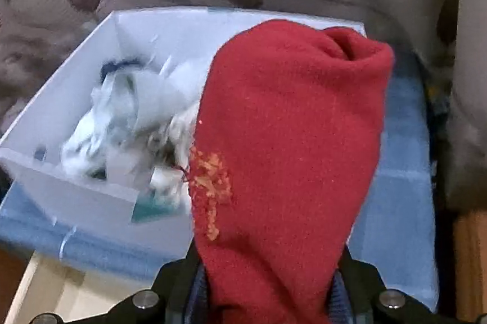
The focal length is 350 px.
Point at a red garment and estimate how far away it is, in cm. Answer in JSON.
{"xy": [284, 158], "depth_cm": 8.4}
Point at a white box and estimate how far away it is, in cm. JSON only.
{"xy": [177, 34], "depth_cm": 39.1}
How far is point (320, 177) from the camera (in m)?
0.085
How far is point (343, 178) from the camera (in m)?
0.087
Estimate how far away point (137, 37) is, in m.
0.401
